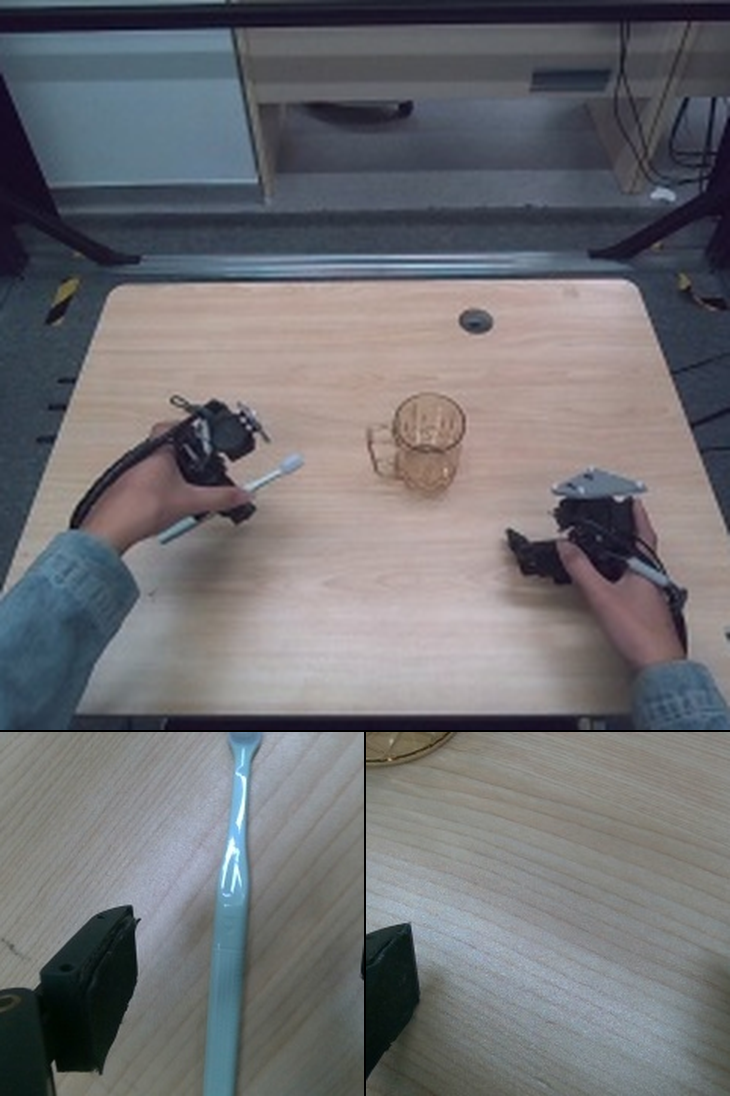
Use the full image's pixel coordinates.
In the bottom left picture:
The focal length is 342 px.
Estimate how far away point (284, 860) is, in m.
0.129
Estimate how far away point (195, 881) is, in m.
0.134
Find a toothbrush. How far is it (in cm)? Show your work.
Position in the image: (231, 923)
Edge pixels: (216, 906), (249, 909)
Apparent span = √((249 − 216)² + (909 − 906)²) = 33 px
Actual span ≈ 1.3 cm
Distance from the camera = focal length × actual span ÷ apparent span = 342 × 1.3 ÷ 33 = 13.5 cm
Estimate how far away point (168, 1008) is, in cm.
14.1
